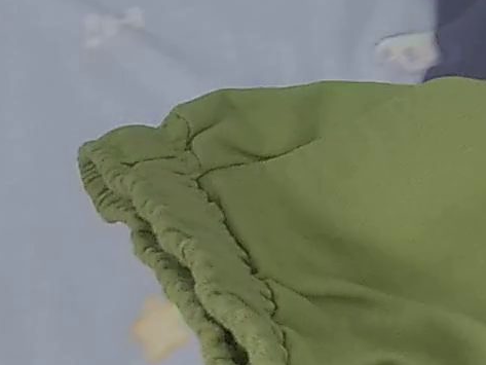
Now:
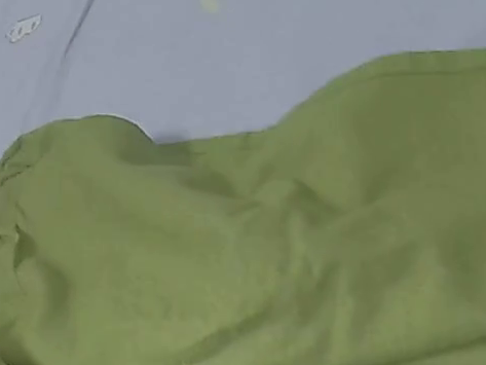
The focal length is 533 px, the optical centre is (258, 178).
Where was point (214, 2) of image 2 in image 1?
out of view
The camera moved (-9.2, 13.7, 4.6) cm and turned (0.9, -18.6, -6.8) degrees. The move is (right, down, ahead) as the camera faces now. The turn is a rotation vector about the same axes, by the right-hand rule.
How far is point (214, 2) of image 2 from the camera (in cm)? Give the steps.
Same point in image 1: out of view, so can't triangulate
Estimated depth: about 37.8 cm
